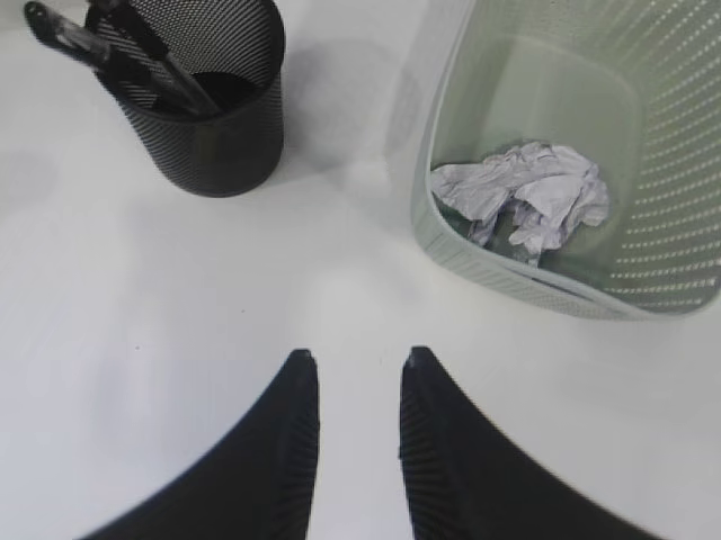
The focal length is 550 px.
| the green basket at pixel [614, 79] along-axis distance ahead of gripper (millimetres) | 281 |
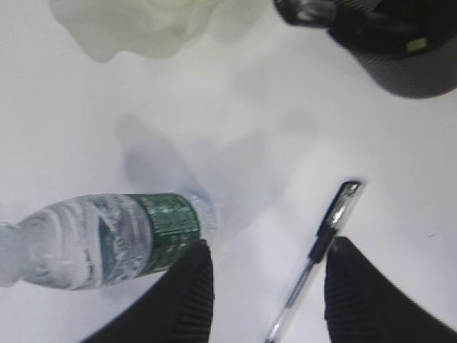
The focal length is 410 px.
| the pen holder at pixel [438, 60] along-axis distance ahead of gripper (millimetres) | 103 |
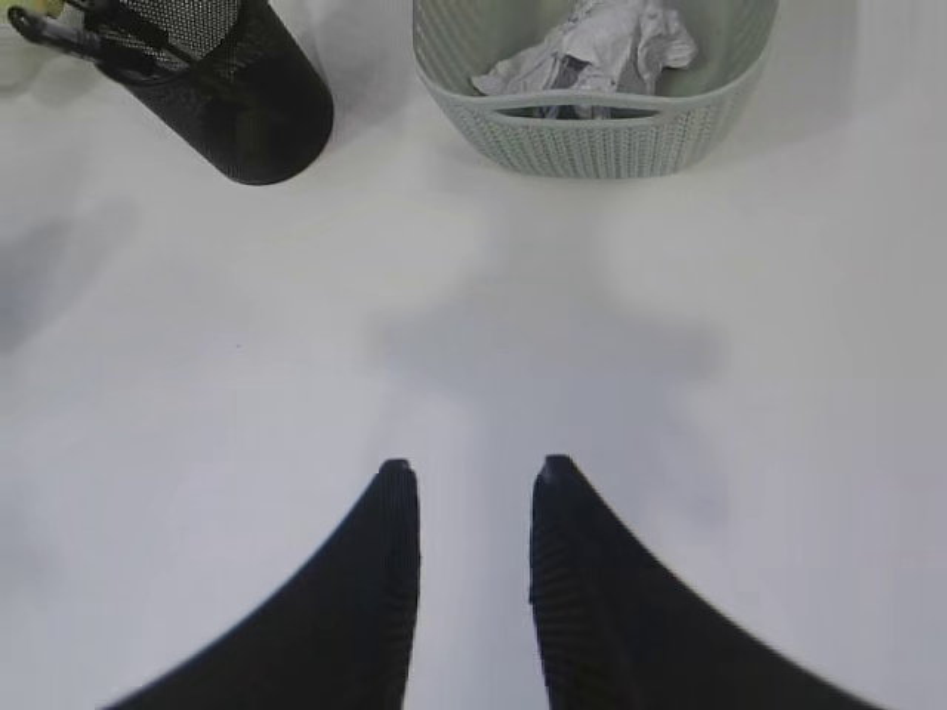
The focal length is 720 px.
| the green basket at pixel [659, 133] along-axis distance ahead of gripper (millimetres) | 205 |
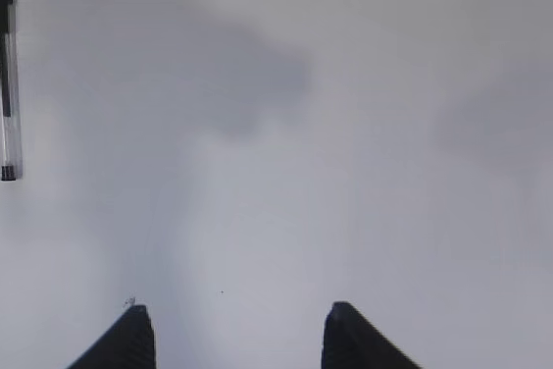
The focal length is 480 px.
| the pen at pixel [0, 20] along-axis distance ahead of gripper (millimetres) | 195 |
